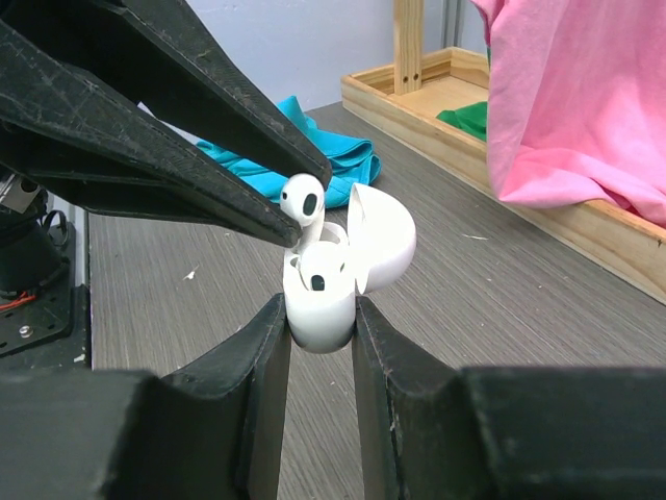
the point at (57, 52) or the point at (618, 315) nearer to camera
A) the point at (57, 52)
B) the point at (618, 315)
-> A
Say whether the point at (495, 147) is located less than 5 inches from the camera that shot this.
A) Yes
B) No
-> B
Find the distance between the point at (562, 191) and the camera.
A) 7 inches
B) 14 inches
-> B
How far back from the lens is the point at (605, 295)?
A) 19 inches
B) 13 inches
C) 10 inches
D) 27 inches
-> B
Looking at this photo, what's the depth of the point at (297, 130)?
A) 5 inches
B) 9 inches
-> A
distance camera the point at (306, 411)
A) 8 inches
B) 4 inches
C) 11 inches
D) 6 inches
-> C
